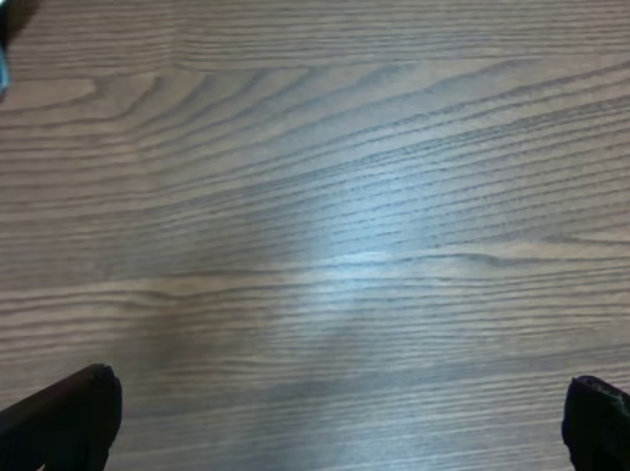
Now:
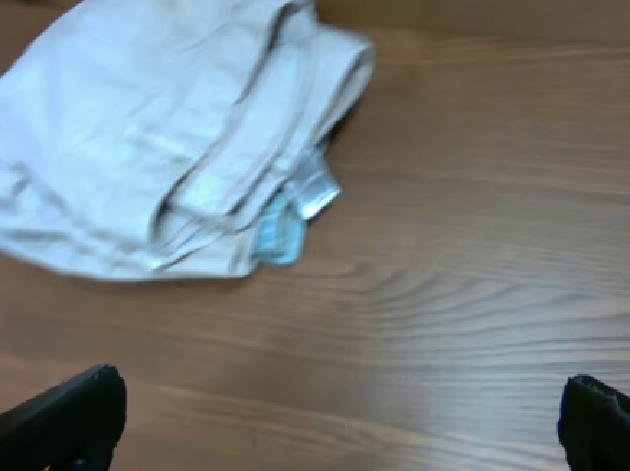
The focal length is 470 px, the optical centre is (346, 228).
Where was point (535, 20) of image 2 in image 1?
out of view
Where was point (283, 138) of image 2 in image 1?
out of view
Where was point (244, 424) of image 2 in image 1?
out of view
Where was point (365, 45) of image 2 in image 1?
out of view
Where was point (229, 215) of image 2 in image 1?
out of view
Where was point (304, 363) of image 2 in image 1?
[52, 228]
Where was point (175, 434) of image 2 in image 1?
out of view
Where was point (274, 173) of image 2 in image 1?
out of view
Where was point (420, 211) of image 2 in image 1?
out of view
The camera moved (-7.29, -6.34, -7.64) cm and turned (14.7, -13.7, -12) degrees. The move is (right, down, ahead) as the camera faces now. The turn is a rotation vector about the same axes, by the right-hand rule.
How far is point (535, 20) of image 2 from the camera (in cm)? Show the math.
In image 1: out of view, so can't triangulate
Depth: about 43.8 cm
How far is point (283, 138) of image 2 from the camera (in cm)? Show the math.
In image 1: out of view, so can't triangulate
Depth: about 34.3 cm
